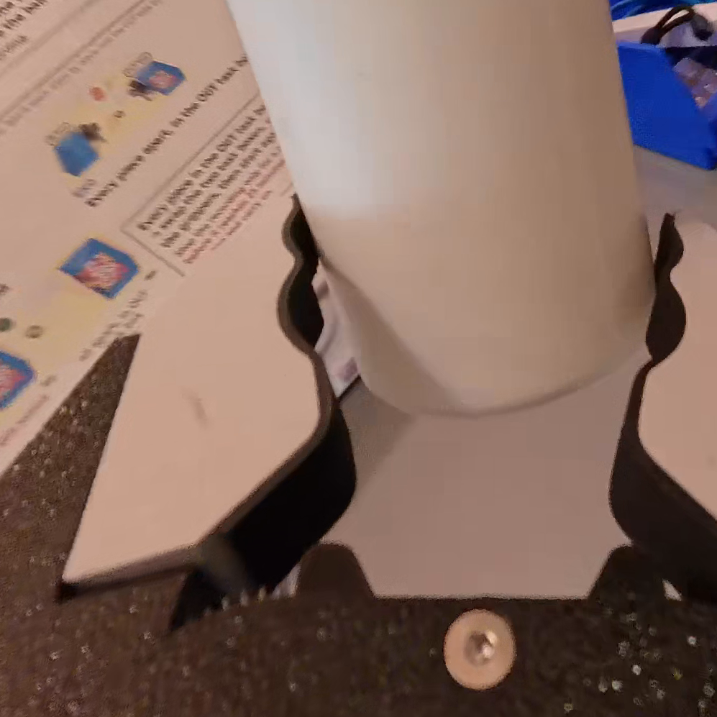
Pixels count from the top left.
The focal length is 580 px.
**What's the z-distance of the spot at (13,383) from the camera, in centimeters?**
It's 31.4 cm away.

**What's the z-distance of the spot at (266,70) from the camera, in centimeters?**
It's 9.5 cm away.

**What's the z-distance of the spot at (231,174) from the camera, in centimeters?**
It's 31.8 cm away.

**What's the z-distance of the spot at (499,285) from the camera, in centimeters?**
It's 9.7 cm away.

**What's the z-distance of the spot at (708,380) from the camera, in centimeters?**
It's 7.3 cm away.

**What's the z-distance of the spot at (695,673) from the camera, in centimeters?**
It's 4.8 cm away.

